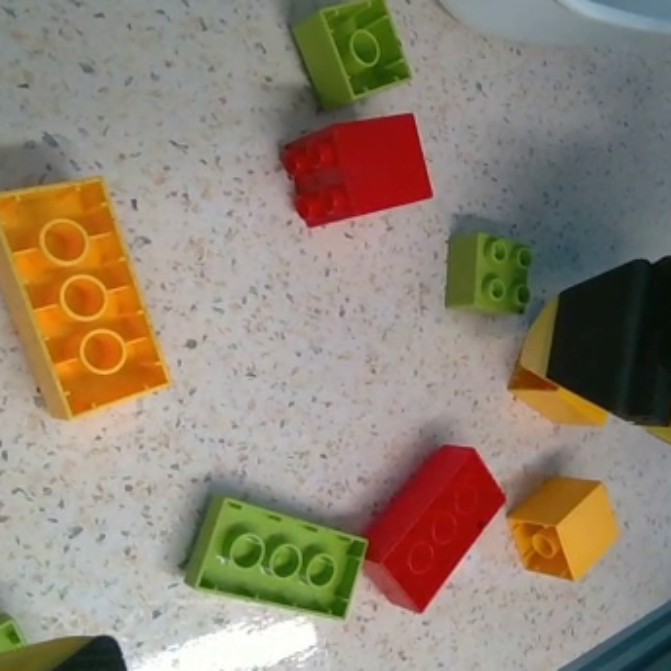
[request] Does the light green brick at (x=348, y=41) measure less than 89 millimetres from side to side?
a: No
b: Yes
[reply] b: Yes
